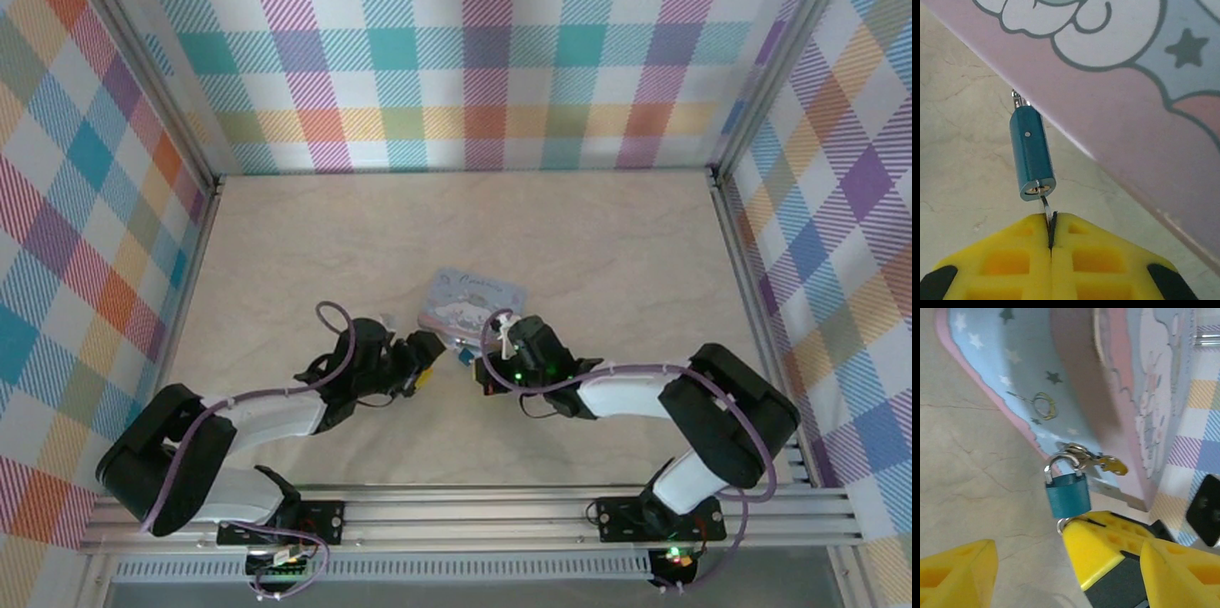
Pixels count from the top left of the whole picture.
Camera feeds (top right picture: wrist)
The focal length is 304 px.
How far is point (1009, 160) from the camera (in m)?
0.15
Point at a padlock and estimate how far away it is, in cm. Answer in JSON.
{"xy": [1030, 151], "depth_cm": 8.8}
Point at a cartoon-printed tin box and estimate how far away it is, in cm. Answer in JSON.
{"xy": [1150, 31], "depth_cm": 4.7}
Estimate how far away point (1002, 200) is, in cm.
15.0
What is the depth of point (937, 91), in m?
0.20
